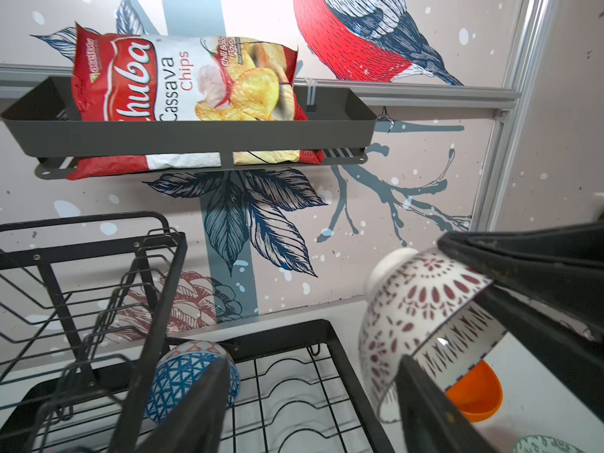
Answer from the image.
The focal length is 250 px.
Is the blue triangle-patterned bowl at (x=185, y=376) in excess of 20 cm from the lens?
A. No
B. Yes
B.
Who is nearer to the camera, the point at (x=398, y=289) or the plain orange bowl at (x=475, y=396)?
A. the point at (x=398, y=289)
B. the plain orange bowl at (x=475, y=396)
A.
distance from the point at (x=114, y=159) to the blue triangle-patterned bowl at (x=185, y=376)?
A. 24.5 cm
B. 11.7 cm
A.
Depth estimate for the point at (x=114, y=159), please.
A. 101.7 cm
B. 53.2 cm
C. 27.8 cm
C.
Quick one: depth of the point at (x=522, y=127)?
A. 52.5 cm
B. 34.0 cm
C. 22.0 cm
A.
